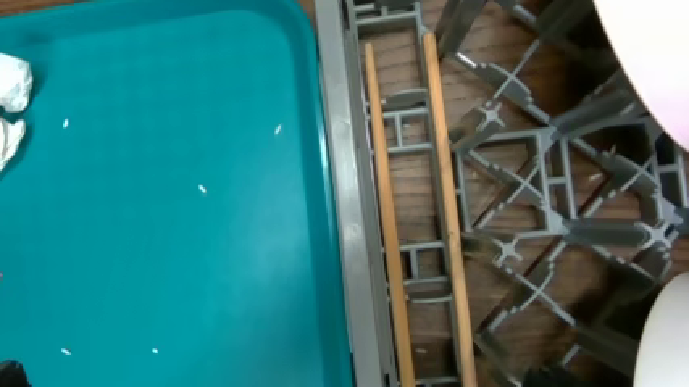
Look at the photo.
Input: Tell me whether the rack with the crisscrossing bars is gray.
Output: Yes, it is gray.
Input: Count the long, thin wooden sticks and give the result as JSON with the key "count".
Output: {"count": 2}
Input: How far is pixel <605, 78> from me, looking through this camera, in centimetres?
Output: Its depth is about 27.7 centimeters.
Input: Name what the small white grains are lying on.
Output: The teal tray
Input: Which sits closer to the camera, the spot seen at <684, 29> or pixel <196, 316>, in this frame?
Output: The spot seen at <684, 29>.
